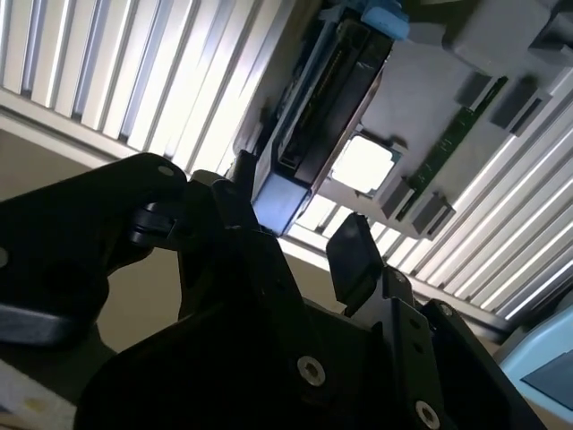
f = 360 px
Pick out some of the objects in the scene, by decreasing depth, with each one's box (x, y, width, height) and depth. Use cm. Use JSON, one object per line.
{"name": "light blue plastic object", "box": [500, 305, 73, 119], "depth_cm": 37.3}
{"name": "green circuit board", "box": [397, 77, 111, 143], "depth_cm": 27.4}
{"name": "light blue plastic object", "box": [252, 172, 59, 64], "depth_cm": 15.7}
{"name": "black rectangular module", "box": [278, 13, 115, 172], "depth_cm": 13.1}

